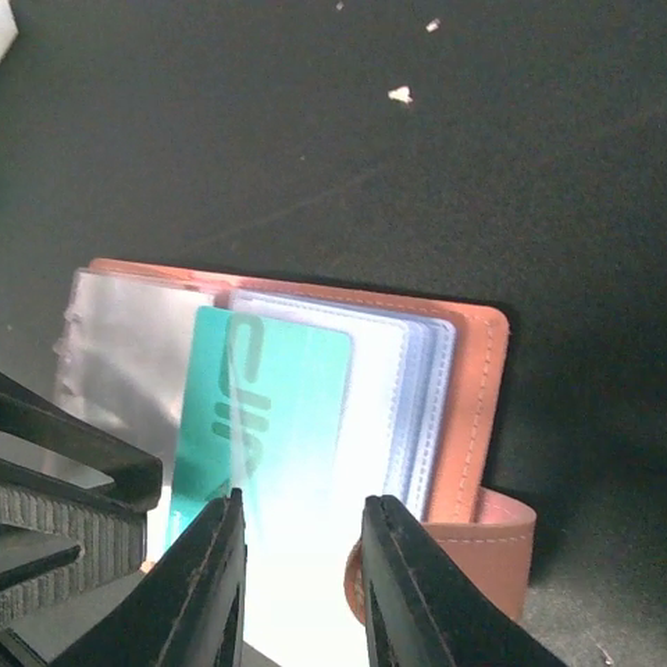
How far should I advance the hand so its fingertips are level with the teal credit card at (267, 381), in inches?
Approx. 2.2 in.
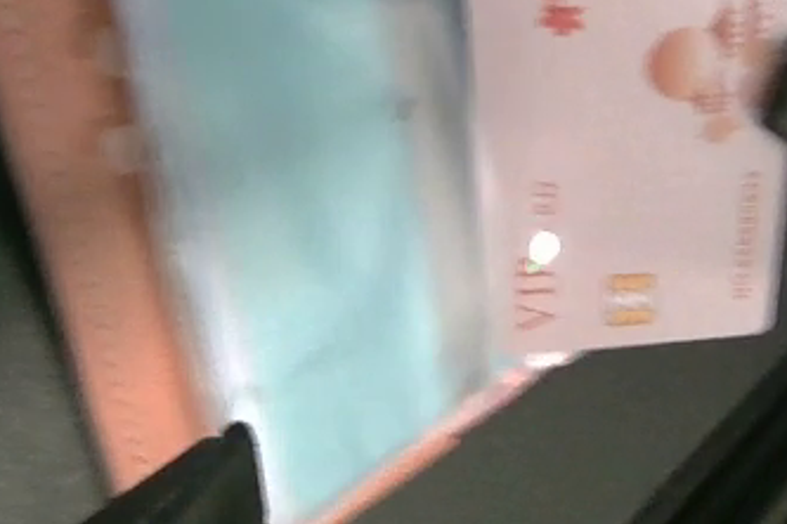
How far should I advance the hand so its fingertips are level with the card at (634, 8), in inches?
Approx. 2.8 in.
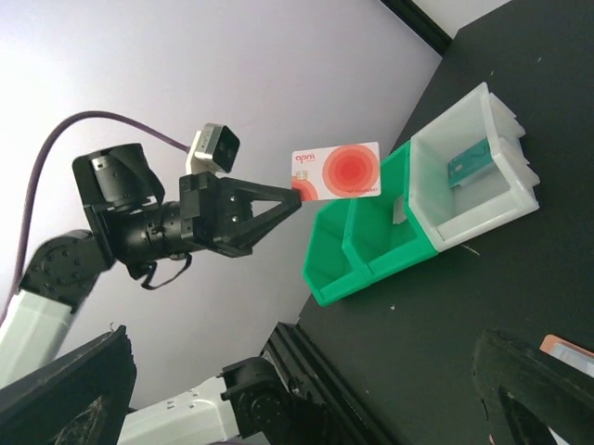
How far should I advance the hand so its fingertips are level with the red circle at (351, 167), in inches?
Approx. 10.0 in.
